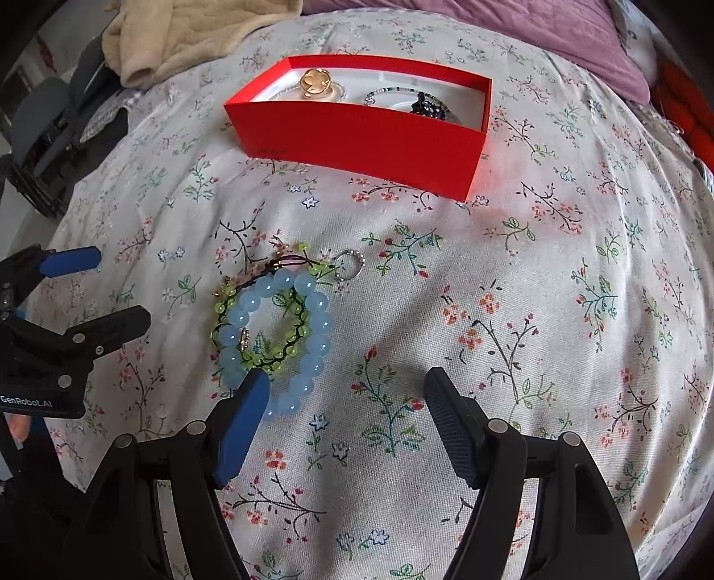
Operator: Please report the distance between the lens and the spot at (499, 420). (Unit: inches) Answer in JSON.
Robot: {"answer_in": 2.9}
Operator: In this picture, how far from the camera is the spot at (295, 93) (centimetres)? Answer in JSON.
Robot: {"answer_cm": 17.6}
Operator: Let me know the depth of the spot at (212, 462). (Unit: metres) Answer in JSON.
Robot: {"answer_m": 0.061}
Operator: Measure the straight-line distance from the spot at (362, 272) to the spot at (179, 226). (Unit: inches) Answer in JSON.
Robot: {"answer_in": 5.7}
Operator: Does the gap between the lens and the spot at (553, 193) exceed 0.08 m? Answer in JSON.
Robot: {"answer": true}
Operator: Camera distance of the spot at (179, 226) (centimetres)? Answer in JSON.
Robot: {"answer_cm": 17.4}
